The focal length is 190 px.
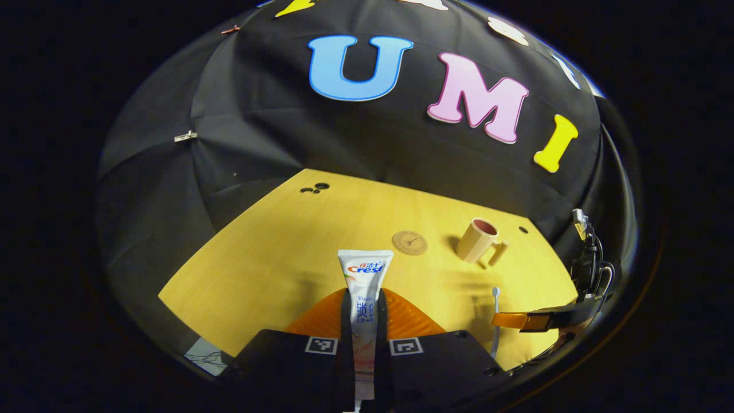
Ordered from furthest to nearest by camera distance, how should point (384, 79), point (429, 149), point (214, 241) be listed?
1. point (429, 149)
2. point (384, 79)
3. point (214, 241)

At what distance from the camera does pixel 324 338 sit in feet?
0.212

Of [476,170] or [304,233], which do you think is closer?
[304,233]

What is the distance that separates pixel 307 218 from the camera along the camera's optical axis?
0.447 metres

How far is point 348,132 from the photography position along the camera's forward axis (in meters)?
0.587

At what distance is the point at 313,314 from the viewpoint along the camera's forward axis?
0.307 ft

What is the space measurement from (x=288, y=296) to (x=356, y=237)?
22.1 centimetres

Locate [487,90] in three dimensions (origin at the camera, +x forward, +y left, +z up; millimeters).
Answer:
(383, -406, 456)

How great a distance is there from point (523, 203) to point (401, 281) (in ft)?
2.430

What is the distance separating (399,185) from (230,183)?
26.78 inches

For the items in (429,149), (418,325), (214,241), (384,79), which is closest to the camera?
(418,325)

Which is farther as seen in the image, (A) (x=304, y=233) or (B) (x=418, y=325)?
(A) (x=304, y=233)

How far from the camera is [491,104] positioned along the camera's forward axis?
0.413m

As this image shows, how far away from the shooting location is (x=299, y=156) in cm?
66.6

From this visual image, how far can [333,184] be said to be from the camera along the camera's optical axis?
0.638m

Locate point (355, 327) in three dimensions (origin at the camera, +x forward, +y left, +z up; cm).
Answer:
(9.4, 0.7, -8.3)

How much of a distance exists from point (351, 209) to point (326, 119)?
1.222ft

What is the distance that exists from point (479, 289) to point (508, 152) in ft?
1.827

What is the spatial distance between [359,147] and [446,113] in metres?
0.337

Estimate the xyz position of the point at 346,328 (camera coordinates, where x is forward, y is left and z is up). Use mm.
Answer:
(80, 11, -73)

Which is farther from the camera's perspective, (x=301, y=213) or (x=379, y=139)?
(x=379, y=139)

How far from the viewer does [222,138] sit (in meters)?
0.470

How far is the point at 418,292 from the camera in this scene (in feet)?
1.019
